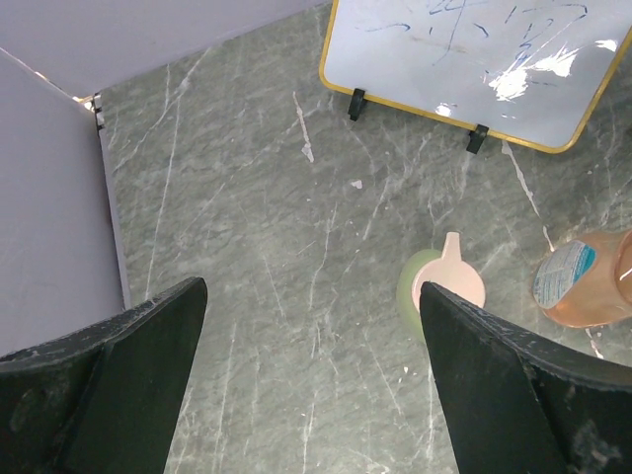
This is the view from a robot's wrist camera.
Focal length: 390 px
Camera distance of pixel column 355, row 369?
43.4 cm

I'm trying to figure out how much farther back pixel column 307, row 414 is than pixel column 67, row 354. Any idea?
35.8 cm

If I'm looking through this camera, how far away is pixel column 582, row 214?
42.1 cm

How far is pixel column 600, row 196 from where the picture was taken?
42.1 cm

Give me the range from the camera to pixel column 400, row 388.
42.2 cm

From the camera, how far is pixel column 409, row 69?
43.8 cm

